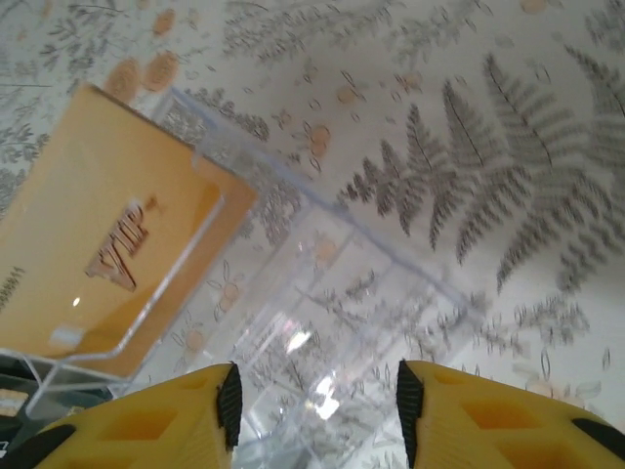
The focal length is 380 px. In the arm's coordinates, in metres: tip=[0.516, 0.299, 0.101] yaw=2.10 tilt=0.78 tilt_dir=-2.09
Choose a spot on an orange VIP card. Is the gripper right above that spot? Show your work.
Orange VIP card: at (104, 215)
Spot straight below the gripper: (402, 350)
Gap right in the image ≈ -0.059 m
Gap up in the image ≈ 0.045 m
Image right, in the arm's axes = (cos(yaw), sin(yaw)) = (cos(2.10), sin(2.10)) = (-0.505, 0.863)
Image up, in the arm's axes = (-sin(yaw), cos(yaw)) = (-0.863, -0.505)
Move = gap right × image right + gap up × image up = -0.059 × (-0.505, 0.863) + 0.045 × (-0.863, -0.505) = (-0.009, -0.074) m
Goal = tip + move = (0.516, 0.299) + (-0.009, -0.074) = (0.507, 0.225) m
Length of the move = √((-0.009)² + (-0.074)²) = 0.075 m
Lined up (within 0.02 m)? 0.075 ≥ 0.02, so no
